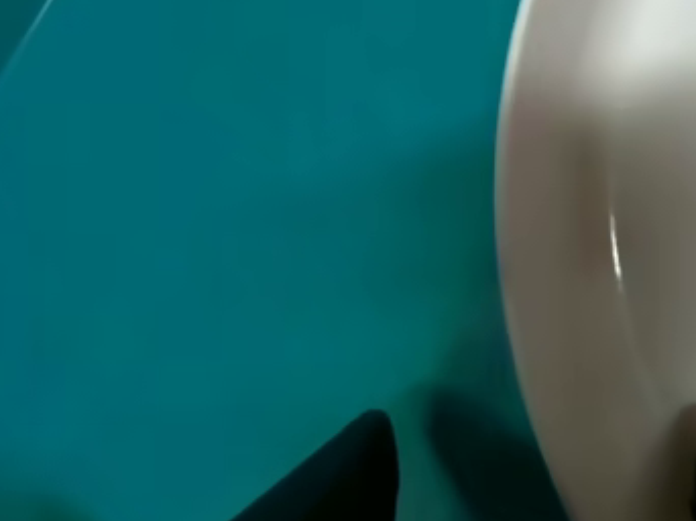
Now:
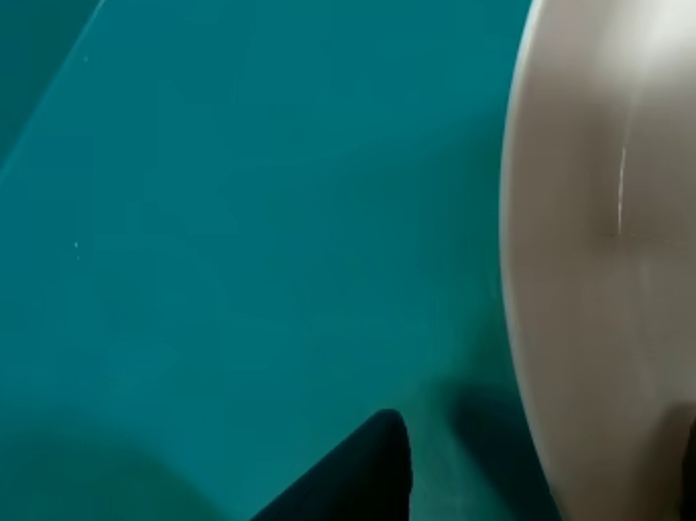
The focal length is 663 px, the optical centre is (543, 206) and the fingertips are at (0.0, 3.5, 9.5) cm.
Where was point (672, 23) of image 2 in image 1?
[646, 46]
